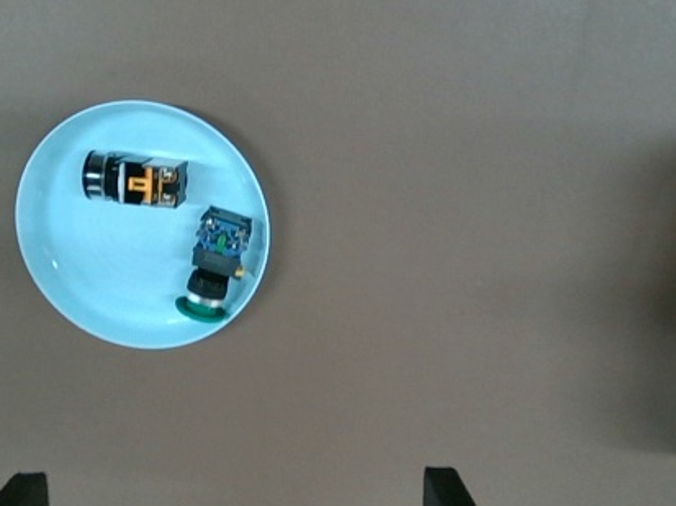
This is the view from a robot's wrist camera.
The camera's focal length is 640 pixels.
If fog creeps into the image from the bottom edge, which of the orange switch @ 130,180 or the green-capped switch @ 218,261 is swallowed first?
A. the green-capped switch
B. the orange switch
A. the green-capped switch
If the green-capped switch @ 218,261 were knocked straight sideways toward the closer of the photo's left and right edges, which edge would it head for, left or right?
A. left
B. right
A. left
Which is safer from a crop that removes the bottom part of the photo, the orange switch @ 130,180 or the green-capped switch @ 218,261?
A. the orange switch
B. the green-capped switch
A. the orange switch
Pick false or true: in the wrist camera view, the gripper is to the right of the orange switch @ 130,180.
A. false
B. true
B. true
